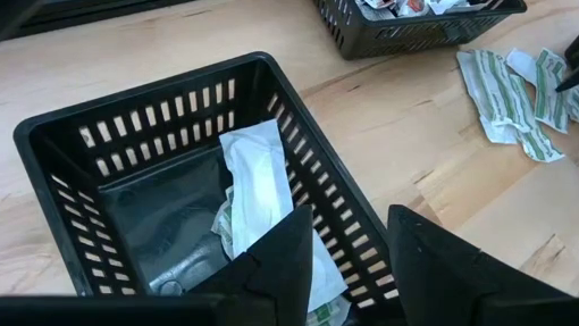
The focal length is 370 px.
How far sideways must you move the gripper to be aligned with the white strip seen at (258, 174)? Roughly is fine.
Roughly 42 mm left.
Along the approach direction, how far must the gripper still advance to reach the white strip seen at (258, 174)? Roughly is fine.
Close to 79 mm.
